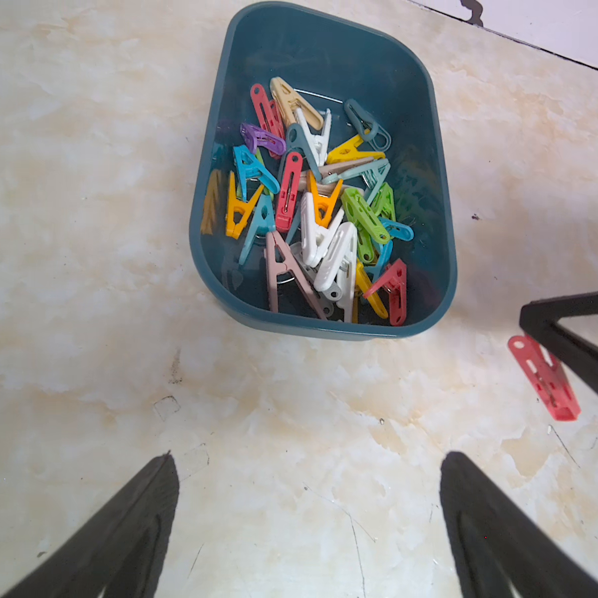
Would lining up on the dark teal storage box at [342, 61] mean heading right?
yes
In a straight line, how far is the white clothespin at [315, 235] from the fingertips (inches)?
around 6.3 in
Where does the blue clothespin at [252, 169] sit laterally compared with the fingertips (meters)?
left 0.037 m
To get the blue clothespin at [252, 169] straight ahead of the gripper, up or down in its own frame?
up
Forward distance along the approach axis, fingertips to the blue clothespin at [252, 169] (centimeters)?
around 19.6 cm
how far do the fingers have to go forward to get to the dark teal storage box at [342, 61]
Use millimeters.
around 285 mm
